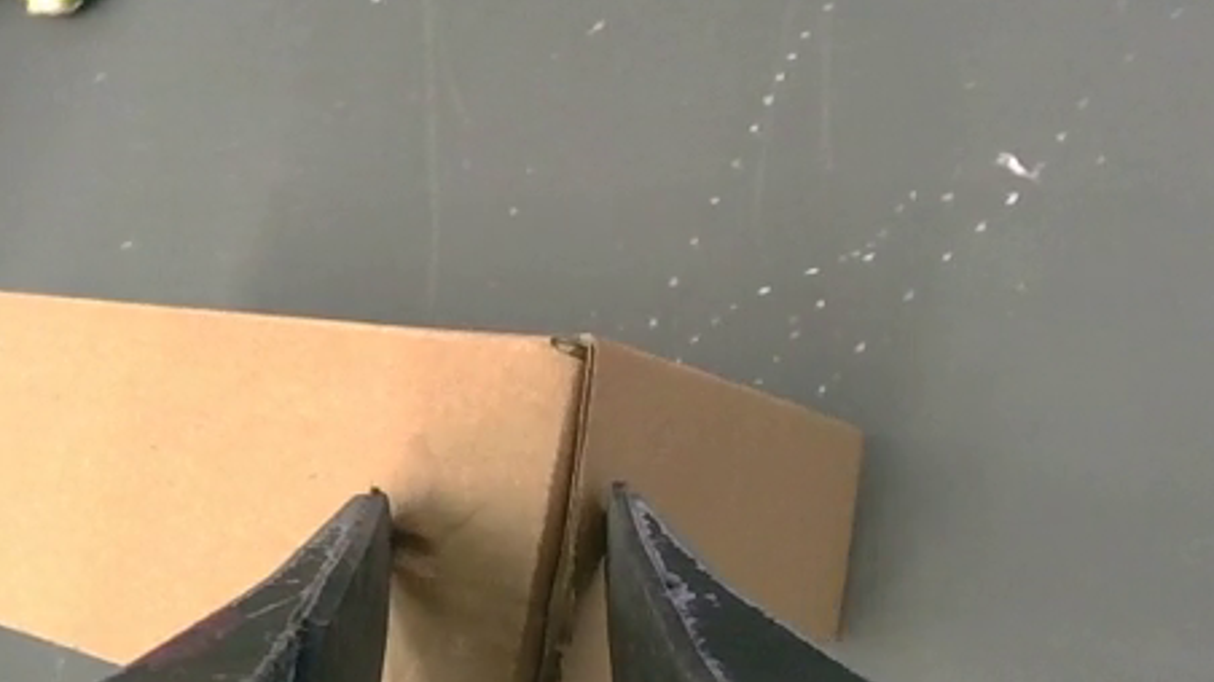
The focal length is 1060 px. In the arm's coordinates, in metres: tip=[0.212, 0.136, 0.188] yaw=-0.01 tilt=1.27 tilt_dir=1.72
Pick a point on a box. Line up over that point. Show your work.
Box: at (76, 471)
Going straight down, the gripper lands at: (500, 514)
Error right in the picture ≈ -0.083 m
Error up in the picture ≈ 0.015 m
Picture right, in the arm's axes = (cos(yaw), sin(yaw)) = (cos(-0.01), sin(-0.01)) = (1.000, -0.010)
Picture up, in the arm's axes = (-sin(yaw), cos(yaw)) = (0.010, 1.000)
Move = error right × picture right + error up × picture up = -0.083 × (1.000, -0.010) + 0.015 × (0.010, 1.000) = (-0.083, 0.016) m
Target = tip + move = (0.212, 0.136) + (-0.083, 0.016) = (0.129, 0.152) m
Length of the move = √((-0.083)² + 0.016²) = 0.085 m
Lined up to begin with (within 0.02 m)? 0.085 ≥ 0.02, so no
